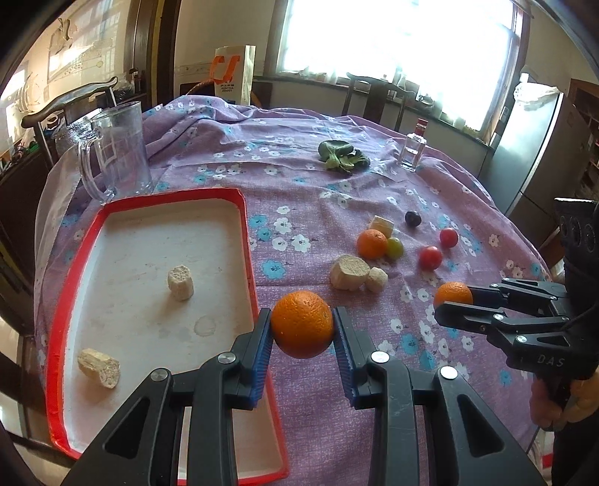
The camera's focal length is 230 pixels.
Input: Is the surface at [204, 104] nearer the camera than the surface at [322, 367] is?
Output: Nope
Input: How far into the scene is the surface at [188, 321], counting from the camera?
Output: About 180 millimeters
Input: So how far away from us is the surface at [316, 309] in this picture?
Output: About 107 millimeters
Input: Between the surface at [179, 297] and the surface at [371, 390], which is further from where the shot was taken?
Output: The surface at [179, 297]
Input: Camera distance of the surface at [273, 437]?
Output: About 130 millimeters
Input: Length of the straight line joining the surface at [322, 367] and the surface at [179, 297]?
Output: About 140 millimeters
